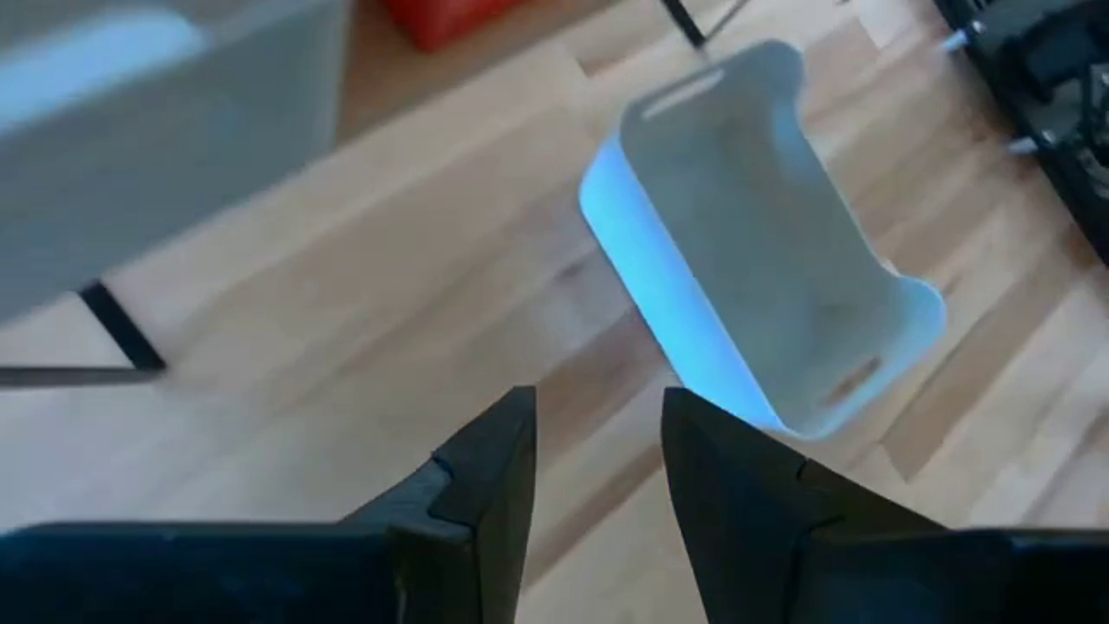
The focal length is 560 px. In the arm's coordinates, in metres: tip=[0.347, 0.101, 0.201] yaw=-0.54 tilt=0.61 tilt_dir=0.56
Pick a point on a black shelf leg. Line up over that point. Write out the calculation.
Black shelf leg: pixel (148, 364)
Going straight down, the gripper lands at: (462, 421)
Gap right in the image ~ -0.154 m
Gap up in the image ~ 0.025 m
Image right, in the arm's axes = (cos(yaw), sin(yaw)) = (cos(-0.54), sin(-0.54)) = (0.858, -0.514)
Image up, in the arm's axes = (-sin(yaw), cos(yaw)) = (0.514, 0.858)
Move = gap right * image right + gap up * image up = -0.154 * (0.858, -0.514) + 0.025 * (0.514, 0.858) = (-0.119, 0.101) m
New position = tip + move = (0.347, 0.101) + (-0.119, 0.101) = (0.228, 0.202) m
Distance to move = sqrt((-0.119)**2 + 0.101**2) = 0.156 m
Already lined up (within 0.02 m)? 0.156 >= 0.02, so no
